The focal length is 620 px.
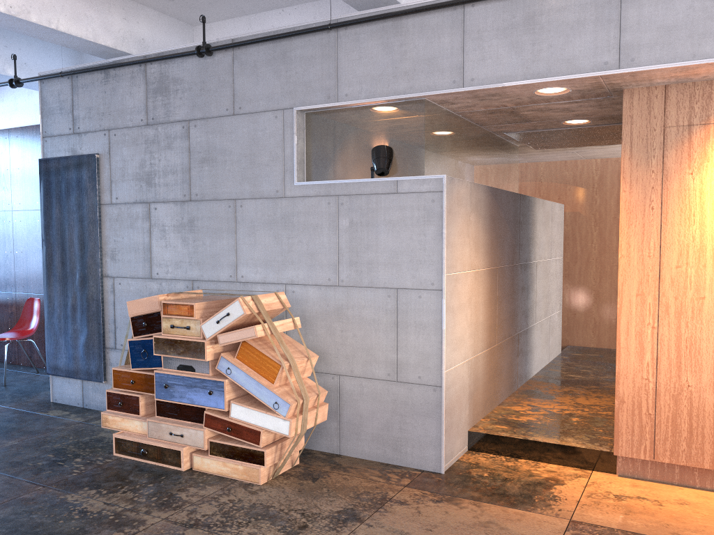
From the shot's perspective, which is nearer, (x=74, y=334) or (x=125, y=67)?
(x=125, y=67)

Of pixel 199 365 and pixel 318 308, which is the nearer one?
pixel 199 365

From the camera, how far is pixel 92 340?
6.03 metres

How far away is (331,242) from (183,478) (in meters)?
2.02

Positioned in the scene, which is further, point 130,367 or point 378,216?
point 130,367

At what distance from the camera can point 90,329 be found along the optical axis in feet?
19.8

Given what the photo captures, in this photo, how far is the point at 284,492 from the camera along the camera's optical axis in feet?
13.6

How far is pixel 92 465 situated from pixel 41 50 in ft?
16.3

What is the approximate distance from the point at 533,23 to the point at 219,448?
11.8 ft

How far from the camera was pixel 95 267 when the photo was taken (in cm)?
597

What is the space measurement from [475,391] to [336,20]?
3.10 meters

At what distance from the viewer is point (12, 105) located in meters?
8.09

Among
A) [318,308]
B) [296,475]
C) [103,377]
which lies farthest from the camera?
[103,377]

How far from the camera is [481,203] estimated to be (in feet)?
16.6

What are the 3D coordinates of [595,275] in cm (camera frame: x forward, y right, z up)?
(861, 295, 8)

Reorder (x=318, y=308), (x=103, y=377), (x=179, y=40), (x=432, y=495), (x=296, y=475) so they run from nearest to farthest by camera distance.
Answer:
(x=432, y=495) < (x=296, y=475) < (x=318, y=308) < (x=103, y=377) < (x=179, y=40)

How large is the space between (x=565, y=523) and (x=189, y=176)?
403 cm

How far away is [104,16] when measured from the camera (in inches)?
221

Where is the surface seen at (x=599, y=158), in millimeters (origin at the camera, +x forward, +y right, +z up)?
(7894, 2760, 1568)

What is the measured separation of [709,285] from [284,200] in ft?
10.3

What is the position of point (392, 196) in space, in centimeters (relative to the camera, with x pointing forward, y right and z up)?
(451, 7, 62)

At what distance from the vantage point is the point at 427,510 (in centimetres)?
387

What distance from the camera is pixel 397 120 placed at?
4574 millimetres
